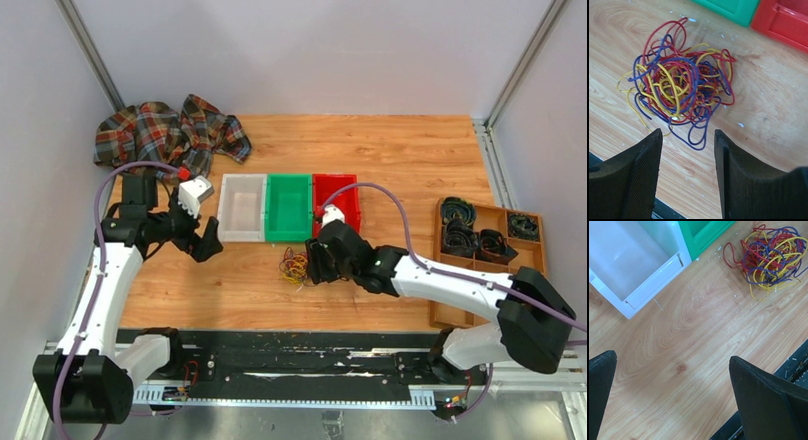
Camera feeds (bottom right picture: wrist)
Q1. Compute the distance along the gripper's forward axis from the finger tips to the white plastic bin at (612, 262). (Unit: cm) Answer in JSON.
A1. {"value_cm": 18.3}

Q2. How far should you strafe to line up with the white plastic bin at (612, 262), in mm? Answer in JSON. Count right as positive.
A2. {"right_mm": -91}

